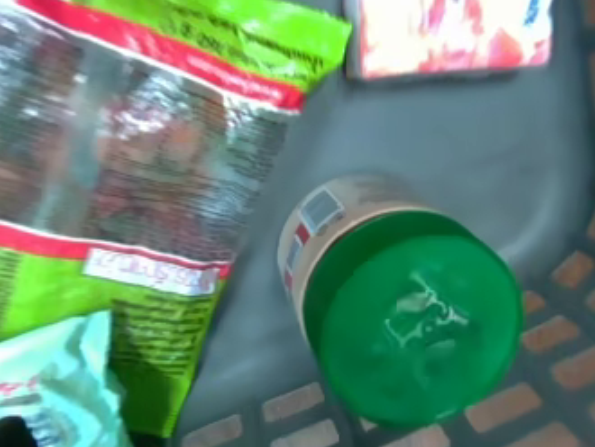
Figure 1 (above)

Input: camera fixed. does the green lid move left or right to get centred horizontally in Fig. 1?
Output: left
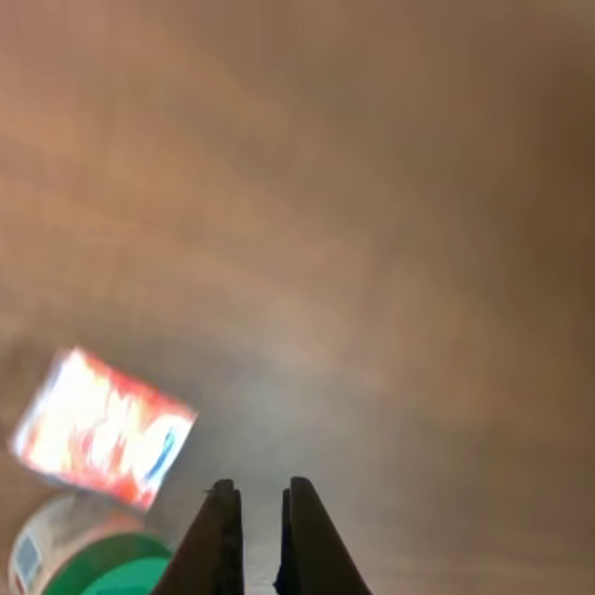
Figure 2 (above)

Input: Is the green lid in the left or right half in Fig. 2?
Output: left
